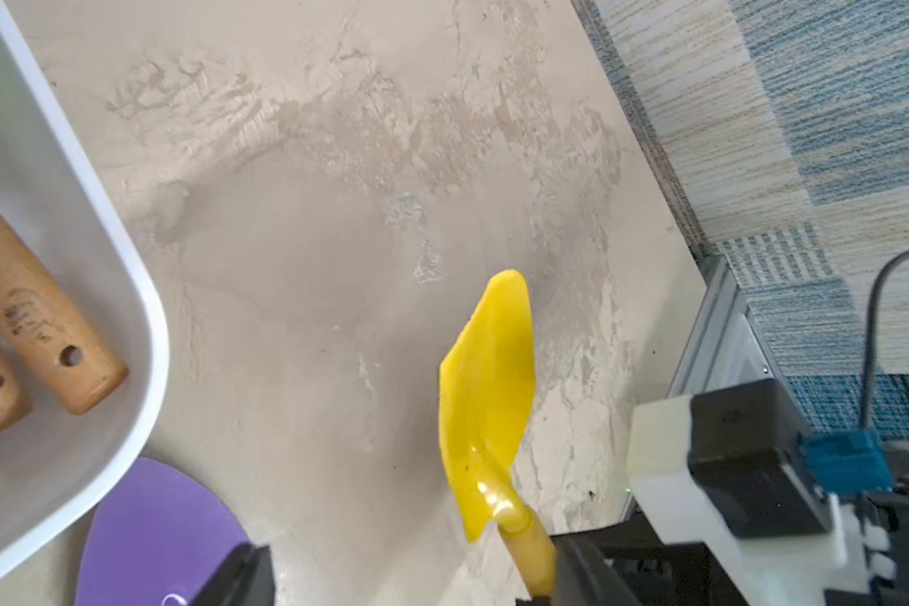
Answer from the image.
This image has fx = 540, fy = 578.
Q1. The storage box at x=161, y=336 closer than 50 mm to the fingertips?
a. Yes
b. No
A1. b

